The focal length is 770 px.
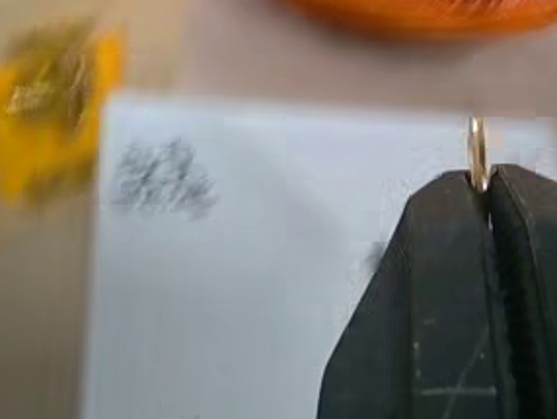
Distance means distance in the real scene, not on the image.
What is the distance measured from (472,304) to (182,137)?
13.6 cm

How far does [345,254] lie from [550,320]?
0.112 metres

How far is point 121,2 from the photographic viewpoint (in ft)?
0.845

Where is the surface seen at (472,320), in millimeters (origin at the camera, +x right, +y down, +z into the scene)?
(17, 10, 65)

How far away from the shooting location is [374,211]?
18.4 centimetres

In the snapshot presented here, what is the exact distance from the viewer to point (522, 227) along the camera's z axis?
0.075m

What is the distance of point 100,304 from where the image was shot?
0.571ft

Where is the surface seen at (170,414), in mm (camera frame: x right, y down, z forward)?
(-20, 39, 155)

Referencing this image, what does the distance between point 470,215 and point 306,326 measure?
0.089 metres

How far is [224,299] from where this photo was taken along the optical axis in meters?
0.167

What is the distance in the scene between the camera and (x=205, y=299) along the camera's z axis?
0.167 meters

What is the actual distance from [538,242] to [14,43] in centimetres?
20.6

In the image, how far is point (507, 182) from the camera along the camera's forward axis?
86 millimetres

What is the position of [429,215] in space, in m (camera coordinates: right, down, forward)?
(0.016, 0.001, 0.079)

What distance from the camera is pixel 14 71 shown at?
251 millimetres

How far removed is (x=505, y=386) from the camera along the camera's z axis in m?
0.061

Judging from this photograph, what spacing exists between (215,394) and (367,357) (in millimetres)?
93
